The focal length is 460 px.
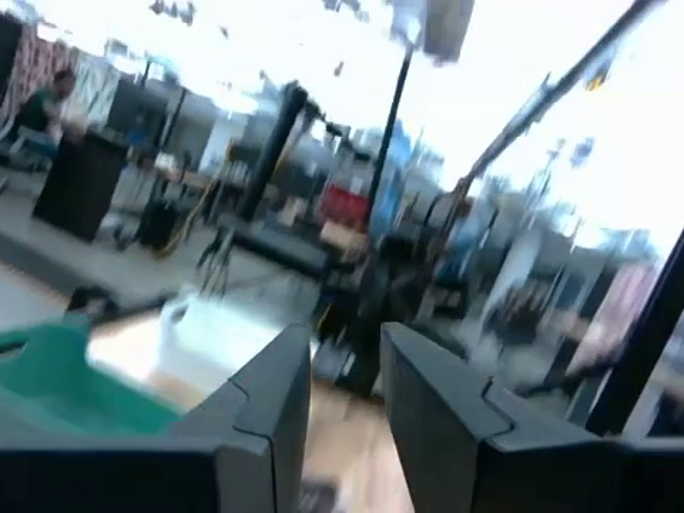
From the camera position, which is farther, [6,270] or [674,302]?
[6,270]

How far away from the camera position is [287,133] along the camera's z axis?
1223mm

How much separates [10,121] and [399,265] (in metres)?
5.070

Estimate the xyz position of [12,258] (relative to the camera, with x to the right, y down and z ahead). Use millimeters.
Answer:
(-2252, 14, 2956)

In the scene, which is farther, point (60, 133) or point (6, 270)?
point (60, 133)

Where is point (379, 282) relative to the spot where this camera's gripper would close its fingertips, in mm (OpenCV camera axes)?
(46, 14, 486)

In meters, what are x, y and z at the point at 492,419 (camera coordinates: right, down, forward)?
(0.020, 0.022, 0.064)

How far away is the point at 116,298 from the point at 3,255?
3.023 meters

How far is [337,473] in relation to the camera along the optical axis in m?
0.513

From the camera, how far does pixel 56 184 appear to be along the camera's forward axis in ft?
12.873

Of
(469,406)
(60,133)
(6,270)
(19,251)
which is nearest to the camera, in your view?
(469,406)

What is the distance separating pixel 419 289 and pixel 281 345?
538 millimetres

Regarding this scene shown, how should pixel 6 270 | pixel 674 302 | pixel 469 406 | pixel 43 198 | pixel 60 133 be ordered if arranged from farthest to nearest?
1. pixel 60 133
2. pixel 43 198
3. pixel 6 270
4. pixel 674 302
5. pixel 469 406

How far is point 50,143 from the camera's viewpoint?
4238 millimetres

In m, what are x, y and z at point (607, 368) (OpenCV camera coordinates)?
(0.391, 0.165, 0.709)

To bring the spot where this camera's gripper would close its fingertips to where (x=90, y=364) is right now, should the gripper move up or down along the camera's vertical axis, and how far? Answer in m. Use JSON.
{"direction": "down", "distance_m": 0.083}

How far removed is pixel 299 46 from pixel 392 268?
3274 mm

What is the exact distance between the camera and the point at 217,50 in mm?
3986

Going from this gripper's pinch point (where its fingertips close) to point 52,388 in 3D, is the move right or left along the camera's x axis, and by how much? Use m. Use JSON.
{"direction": "left", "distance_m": 0.274}

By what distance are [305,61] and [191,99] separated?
136.3 cm

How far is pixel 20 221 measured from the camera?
3.780 meters

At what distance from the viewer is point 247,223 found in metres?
1.203

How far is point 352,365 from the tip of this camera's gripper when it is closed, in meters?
0.679

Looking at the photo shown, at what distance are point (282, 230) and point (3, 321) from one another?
1791 millimetres

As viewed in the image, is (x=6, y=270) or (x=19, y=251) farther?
(x=19, y=251)

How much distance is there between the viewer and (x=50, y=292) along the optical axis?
106.32 inches

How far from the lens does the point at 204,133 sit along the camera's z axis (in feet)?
14.042
